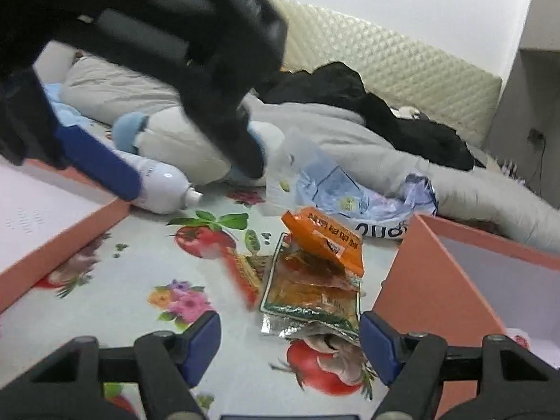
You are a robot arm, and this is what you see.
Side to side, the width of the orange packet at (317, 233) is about 4 cm.
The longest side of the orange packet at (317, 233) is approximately 9 cm.
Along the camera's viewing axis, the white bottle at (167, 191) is 39 cm out.
